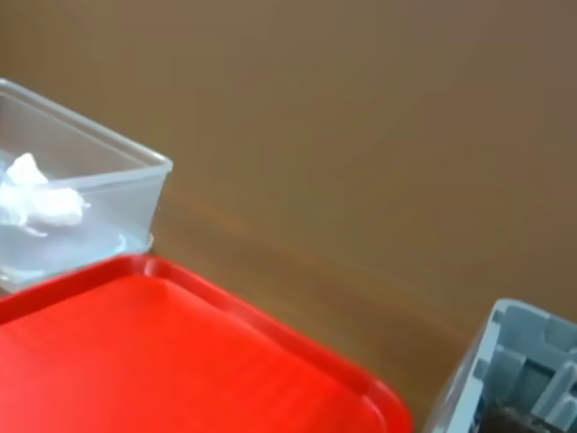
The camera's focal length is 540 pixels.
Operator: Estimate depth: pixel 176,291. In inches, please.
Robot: 20.2
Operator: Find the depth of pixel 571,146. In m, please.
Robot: 0.546
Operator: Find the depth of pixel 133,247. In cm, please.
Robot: 54.6
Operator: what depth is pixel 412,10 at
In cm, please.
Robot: 58.8
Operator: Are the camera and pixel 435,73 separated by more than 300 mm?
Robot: yes
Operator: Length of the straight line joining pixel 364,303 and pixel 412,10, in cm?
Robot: 31.9
